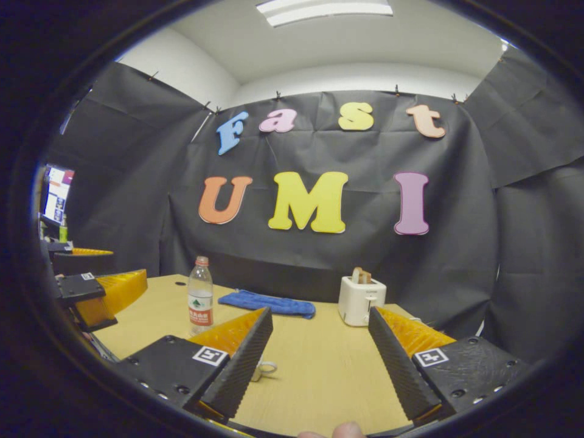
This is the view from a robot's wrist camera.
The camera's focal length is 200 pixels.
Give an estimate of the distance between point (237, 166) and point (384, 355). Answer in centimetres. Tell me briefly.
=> Somewhere around 114.6 cm.
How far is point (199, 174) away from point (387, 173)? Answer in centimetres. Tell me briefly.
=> Roughly 107.6 cm in a straight line.
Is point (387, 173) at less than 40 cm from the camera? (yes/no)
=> no
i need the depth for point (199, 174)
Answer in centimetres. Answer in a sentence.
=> The camera is 110.6 cm from point (199, 174).
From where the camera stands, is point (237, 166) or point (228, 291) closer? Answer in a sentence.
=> Point (228, 291) sits closer.
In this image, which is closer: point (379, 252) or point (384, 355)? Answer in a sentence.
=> Point (384, 355) sits closer.
